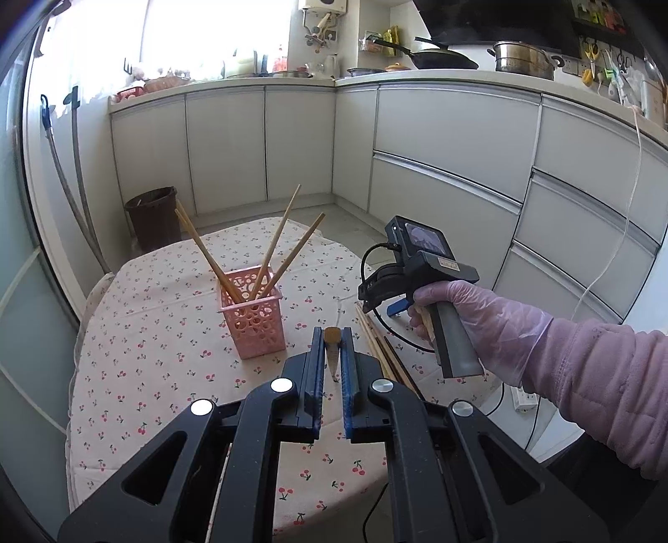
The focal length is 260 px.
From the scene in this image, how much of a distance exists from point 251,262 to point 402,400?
0.49 meters

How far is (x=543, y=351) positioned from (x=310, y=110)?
56.06 inches

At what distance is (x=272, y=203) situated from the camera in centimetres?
139.9

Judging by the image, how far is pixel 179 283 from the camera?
17.72 inches

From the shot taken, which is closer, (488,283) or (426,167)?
(488,283)

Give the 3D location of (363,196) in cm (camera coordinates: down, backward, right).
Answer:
(-38.7, -125.9, 14.8)

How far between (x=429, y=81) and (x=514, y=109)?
1.151 ft

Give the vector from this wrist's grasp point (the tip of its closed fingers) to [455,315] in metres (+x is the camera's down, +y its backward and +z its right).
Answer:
(0.008, -0.105, 0.121)

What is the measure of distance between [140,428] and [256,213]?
1310mm

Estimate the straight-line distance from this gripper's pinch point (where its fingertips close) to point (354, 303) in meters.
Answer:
0.31

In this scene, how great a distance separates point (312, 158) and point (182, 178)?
0.72 m

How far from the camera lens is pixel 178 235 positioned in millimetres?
1014

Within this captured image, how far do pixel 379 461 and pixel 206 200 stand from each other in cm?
134.2

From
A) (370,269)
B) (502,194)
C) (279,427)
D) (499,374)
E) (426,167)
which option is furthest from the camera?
(426,167)

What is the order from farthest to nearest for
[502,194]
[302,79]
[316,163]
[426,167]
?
[316,163], [302,79], [426,167], [502,194]

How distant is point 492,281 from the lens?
0.72 metres

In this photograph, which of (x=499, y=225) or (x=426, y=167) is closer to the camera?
(x=499, y=225)

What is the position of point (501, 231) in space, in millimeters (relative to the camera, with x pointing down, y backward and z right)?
(-123, -647, 500)

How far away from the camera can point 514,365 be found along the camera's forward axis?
0.19m

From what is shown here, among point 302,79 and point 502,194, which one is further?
point 302,79

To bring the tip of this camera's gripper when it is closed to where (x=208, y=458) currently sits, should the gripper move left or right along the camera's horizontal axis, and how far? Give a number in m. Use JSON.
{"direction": "left", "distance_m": 0.033}

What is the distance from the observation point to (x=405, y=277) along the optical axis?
27.7 centimetres

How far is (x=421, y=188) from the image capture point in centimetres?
90.3

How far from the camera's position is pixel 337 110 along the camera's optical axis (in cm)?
122.8

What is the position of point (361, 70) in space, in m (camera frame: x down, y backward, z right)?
(-1.070, -1.048, 0.146)

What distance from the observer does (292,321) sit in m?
0.40

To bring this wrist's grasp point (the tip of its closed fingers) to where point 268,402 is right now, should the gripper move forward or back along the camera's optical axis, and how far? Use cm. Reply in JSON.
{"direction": "back", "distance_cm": 6.2}
